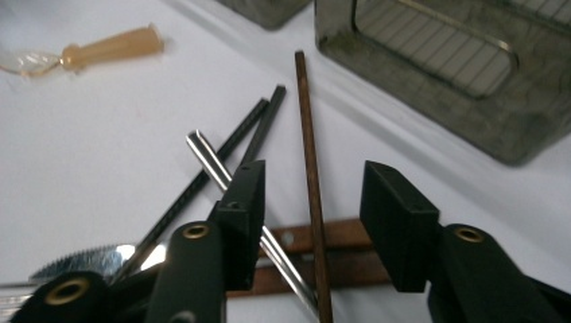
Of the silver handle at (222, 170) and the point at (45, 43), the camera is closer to the silver handle at (222, 170).
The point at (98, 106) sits 0.217 m from the camera.
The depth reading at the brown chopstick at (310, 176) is 0.161 m.
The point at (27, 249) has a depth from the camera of 0.170 m.
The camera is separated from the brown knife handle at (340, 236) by 0.142 m.
